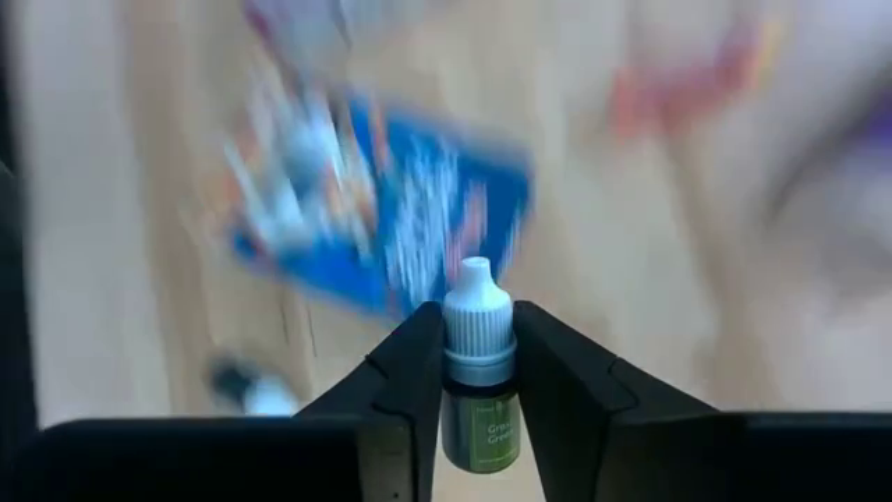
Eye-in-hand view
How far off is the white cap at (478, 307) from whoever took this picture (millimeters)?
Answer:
92 mm
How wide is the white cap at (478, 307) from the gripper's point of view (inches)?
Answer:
0.5 in
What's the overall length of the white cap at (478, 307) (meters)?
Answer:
0.027 m
